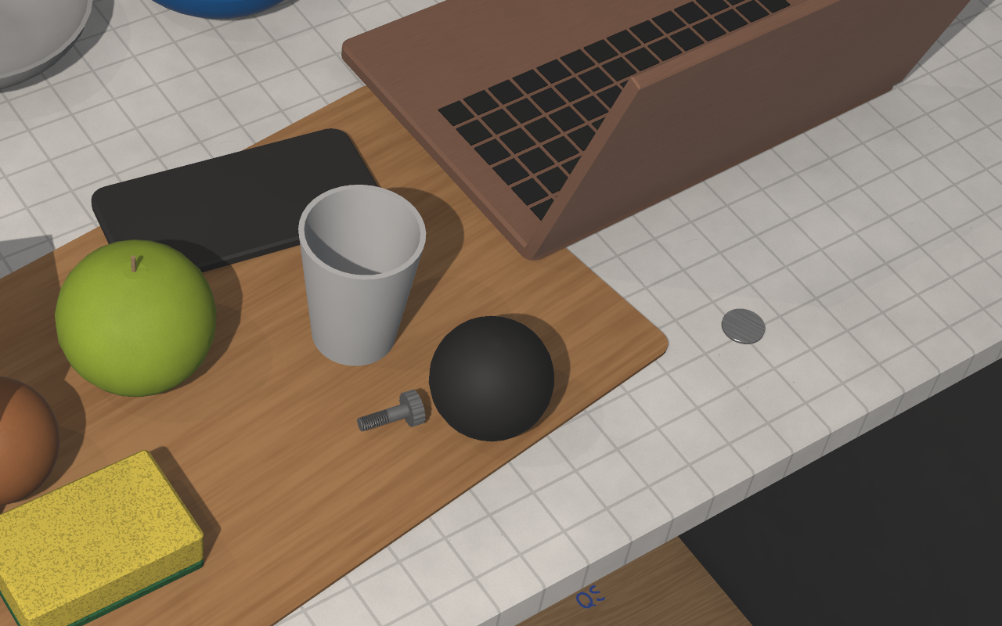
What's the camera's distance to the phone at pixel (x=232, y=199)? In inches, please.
About 43.5 inches from the camera.
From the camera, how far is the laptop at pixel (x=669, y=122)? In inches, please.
About 40.2 inches from the camera.
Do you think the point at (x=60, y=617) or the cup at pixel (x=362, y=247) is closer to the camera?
The point at (x=60, y=617), by the look of it.
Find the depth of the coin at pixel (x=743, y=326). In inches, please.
The depth is 43.3 inches.
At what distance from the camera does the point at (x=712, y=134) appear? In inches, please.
About 42.9 inches.
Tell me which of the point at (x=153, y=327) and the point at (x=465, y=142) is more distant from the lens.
The point at (x=465, y=142) is deeper.
